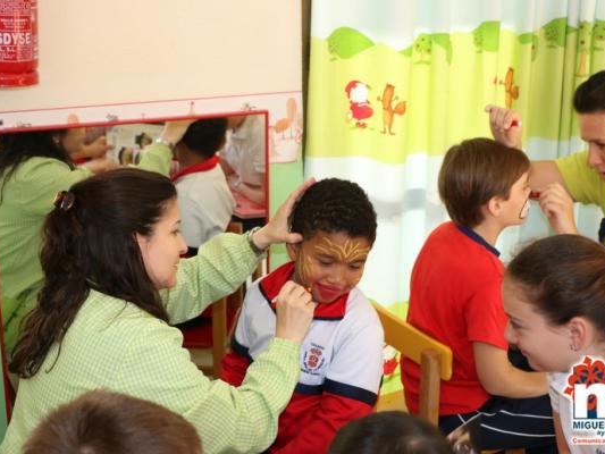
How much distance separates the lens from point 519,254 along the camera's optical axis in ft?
4.77

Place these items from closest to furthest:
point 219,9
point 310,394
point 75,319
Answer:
1. point 75,319
2. point 310,394
3. point 219,9

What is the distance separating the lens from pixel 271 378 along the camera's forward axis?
1422 millimetres

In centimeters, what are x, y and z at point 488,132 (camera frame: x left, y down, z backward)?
(-54, -28, -248)

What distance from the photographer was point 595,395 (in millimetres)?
1464

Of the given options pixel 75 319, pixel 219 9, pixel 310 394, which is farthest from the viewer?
pixel 219 9

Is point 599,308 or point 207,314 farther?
point 207,314

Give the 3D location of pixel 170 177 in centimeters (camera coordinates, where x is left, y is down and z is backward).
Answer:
(31, -11, -199)

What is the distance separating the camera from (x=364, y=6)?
2.20 metres

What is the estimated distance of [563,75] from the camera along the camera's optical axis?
2644 millimetres

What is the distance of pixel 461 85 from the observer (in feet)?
7.88

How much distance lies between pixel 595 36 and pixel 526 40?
30 centimetres

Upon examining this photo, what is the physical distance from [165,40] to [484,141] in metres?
0.76

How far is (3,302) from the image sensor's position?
6.16 ft

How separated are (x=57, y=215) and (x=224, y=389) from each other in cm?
40

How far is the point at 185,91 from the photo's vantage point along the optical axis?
6.63 ft

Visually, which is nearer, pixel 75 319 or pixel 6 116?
pixel 75 319

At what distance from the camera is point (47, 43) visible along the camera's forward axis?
1.84 metres

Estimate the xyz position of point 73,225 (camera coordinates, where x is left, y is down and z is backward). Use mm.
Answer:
(377, -3, -1409)

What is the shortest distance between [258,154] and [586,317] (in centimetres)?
100

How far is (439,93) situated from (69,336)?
1.36 meters

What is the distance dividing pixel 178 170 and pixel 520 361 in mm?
917
